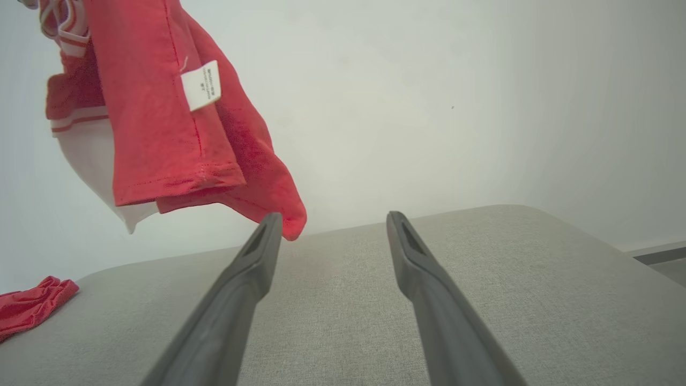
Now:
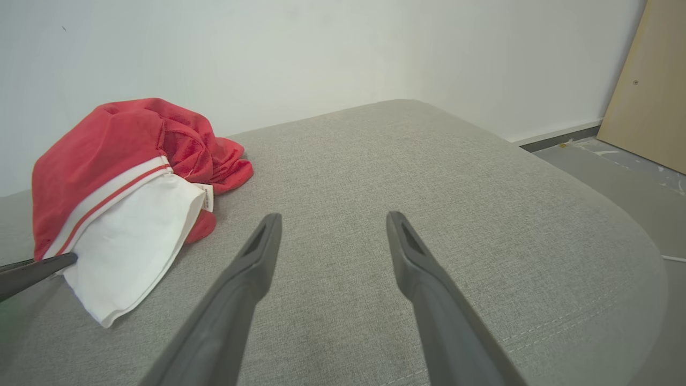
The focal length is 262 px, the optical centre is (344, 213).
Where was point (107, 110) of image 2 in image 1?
hidden
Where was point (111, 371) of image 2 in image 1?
out of view
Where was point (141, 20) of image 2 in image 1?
[281, 134]
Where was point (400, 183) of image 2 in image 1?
[550, 330]
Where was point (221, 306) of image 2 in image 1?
on the gripper
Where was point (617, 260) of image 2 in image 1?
out of view
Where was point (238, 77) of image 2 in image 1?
[350, 178]
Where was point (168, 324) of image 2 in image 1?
out of view
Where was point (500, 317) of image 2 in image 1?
out of view
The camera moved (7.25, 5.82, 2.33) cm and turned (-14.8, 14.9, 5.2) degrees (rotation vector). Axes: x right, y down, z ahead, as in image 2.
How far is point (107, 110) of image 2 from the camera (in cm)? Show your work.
Same point in image 1: hidden, so can't triangulate
Depth by eye ≈ 24.2 cm
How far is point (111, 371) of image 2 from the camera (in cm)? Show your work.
Same point in image 1: out of view, so can't triangulate
Depth by eye ≈ 17.6 cm
